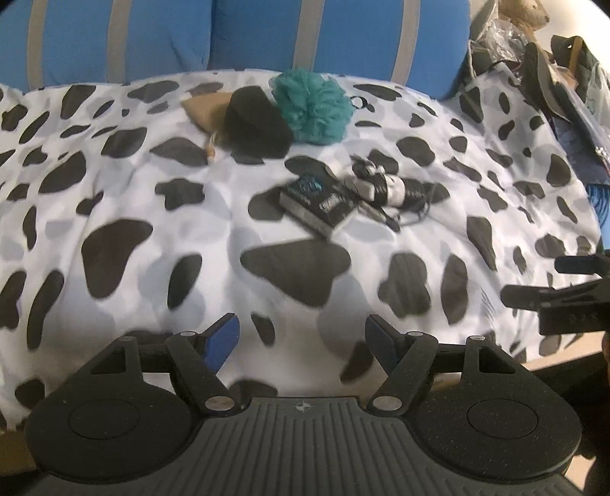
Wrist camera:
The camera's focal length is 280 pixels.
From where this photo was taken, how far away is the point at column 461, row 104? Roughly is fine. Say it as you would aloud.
fifty-five centimetres

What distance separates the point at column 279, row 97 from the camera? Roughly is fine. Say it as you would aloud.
thirty-six centimetres

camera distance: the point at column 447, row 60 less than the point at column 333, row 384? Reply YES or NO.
NO

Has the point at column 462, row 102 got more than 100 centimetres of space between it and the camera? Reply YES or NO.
NO

